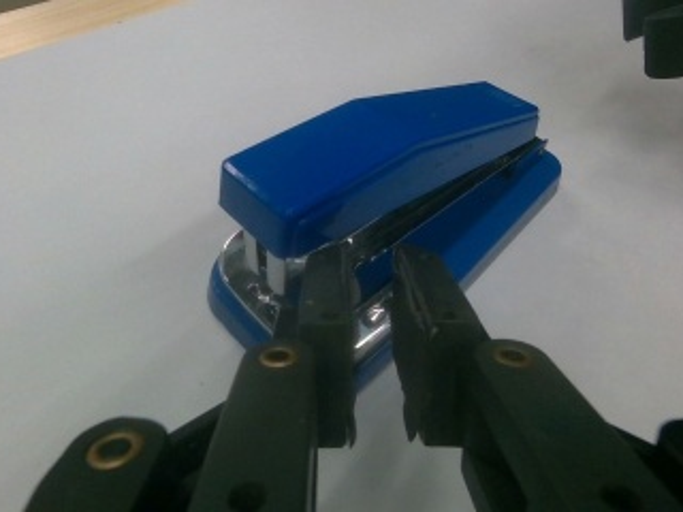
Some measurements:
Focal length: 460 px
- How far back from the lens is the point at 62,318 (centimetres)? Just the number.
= 13.3
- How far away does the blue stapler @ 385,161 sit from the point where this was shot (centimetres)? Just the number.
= 10.3
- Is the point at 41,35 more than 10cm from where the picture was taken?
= Yes
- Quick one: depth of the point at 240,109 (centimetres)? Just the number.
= 20.2
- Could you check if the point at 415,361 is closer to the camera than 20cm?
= Yes
